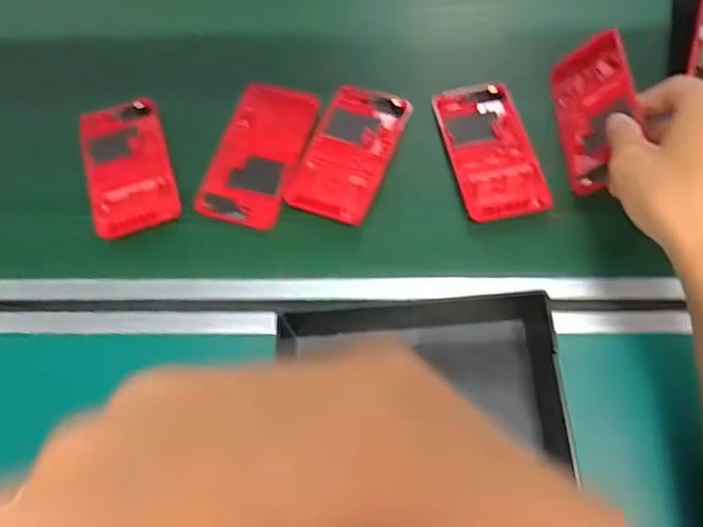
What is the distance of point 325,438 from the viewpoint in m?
0.376

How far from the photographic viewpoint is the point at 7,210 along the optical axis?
72.5 cm

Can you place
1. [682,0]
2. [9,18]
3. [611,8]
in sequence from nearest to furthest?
[682,0] → [9,18] → [611,8]

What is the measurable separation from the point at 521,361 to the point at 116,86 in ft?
2.217

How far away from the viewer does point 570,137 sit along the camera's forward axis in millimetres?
437

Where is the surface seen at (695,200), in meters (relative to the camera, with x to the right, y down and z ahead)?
(0.183, -0.034, 0.301)

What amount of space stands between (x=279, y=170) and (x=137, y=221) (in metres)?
0.111

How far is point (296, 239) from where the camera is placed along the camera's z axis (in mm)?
734

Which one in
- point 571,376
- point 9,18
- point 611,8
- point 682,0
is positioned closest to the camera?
point 571,376

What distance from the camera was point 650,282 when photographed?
0.387 metres

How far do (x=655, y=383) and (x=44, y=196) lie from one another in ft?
2.374

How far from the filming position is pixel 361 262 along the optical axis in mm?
771

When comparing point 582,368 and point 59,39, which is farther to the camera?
point 59,39

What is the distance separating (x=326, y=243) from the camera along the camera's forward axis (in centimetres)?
75.4

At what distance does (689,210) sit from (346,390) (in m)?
0.229

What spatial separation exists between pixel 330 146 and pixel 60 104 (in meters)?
0.479

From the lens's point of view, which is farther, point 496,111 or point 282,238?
point 282,238

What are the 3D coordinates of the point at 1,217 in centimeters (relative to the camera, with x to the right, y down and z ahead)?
(-42.4, -5.6, 72.1)

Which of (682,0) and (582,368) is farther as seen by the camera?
(682,0)

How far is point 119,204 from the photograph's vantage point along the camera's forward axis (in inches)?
17.63

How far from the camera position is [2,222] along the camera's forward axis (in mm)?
721

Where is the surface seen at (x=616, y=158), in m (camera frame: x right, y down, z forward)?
(0.163, -0.065, 0.351)
